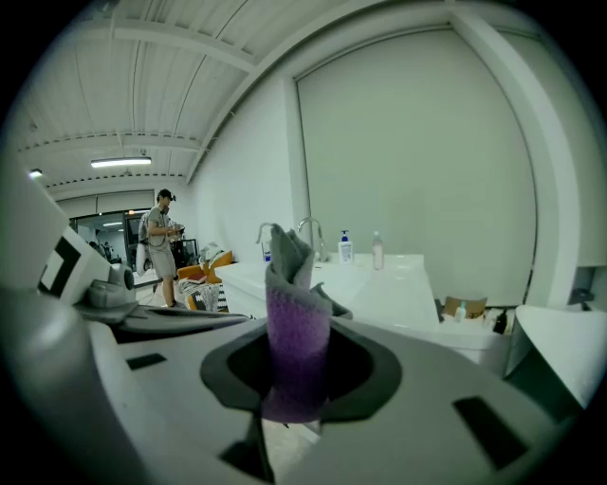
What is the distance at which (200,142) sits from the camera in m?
2.00

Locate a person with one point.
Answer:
(157, 246)

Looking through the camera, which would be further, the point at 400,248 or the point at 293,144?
the point at 293,144

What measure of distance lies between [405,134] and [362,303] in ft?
3.15

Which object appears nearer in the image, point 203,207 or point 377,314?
point 377,314

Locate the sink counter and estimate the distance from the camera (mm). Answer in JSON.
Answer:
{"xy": [379, 290], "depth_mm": 398}

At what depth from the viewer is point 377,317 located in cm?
24.7

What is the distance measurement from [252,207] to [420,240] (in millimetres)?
1338

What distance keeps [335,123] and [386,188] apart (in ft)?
2.06

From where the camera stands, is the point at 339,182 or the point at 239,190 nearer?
the point at 339,182

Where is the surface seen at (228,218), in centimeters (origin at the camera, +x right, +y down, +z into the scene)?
(-97.1, -32.1, 167.6)

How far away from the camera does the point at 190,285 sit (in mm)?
1548

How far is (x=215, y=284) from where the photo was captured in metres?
1.10

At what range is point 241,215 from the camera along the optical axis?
1.45m

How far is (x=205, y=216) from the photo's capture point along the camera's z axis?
2347 millimetres

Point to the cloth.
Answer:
(297,327)

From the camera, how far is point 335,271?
2.155 feet

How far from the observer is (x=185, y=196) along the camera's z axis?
317.0 centimetres

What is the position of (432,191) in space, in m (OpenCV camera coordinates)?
(0.694, -0.283, 0.602)

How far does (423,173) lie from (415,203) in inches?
6.86
